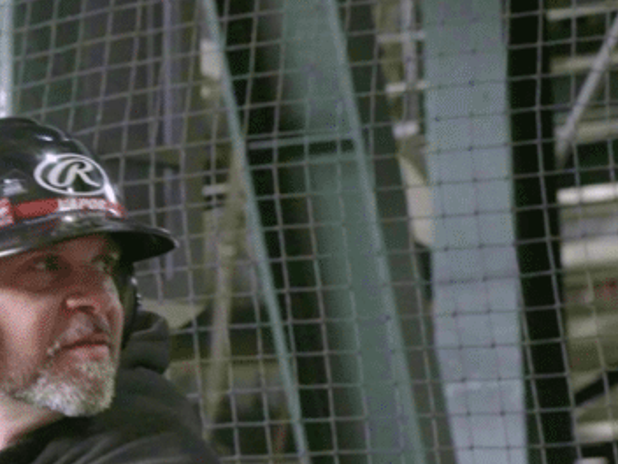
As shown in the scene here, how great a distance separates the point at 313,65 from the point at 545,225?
0.80 metres

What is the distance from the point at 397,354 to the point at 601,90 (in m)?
3.42

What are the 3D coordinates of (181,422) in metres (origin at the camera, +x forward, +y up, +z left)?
(2.13, -0.23, 0.15)

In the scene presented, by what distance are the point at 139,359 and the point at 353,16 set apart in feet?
8.24

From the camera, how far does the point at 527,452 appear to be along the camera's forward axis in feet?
15.2

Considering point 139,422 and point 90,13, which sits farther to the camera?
point 90,13

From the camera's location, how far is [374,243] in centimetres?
459

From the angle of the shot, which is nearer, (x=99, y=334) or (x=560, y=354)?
(x=99, y=334)

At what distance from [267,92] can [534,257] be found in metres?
0.87

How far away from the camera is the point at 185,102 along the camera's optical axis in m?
4.72

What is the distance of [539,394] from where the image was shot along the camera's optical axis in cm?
572

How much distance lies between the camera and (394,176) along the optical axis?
4806mm

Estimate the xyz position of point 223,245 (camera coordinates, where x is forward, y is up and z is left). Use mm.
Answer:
(6160, -45, 295)

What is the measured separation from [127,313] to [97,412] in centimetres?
22

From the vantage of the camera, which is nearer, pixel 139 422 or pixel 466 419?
pixel 139 422

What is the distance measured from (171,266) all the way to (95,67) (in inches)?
29.5

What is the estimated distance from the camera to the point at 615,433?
463 inches

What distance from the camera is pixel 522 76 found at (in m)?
4.80

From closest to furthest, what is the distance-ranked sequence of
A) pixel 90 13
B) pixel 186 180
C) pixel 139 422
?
pixel 139 422
pixel 90 13
pixel 186 180

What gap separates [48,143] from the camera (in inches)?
88.6

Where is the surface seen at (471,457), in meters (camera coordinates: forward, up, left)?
(4.65, -0.59, -0.42)

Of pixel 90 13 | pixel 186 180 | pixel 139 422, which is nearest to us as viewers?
pixel 139 422

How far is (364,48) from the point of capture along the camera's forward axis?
4675 millimetres
